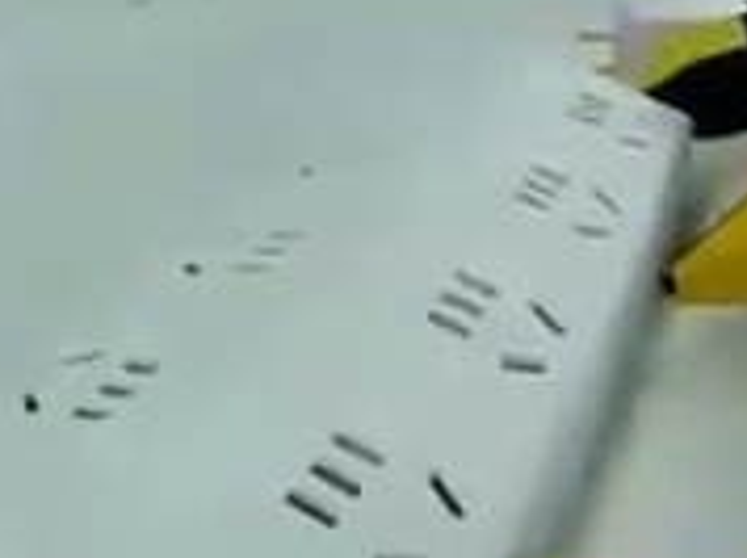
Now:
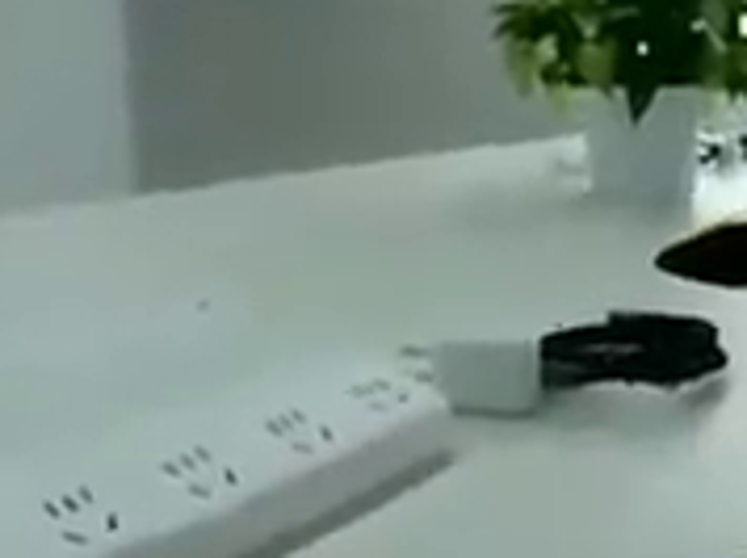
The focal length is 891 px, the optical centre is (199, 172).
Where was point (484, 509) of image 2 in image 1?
out of view
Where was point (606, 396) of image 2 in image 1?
out of view
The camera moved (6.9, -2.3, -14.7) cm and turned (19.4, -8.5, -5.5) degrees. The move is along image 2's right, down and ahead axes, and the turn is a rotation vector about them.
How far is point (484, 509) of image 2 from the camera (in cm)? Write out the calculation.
In image 1: out of view, so can't triangulate
Depth by eye ≈ 28.8 cm
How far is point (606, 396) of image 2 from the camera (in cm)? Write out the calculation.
In image 1: out of view, so can't triangulate
Depth by eye ≈ 37.5 cm
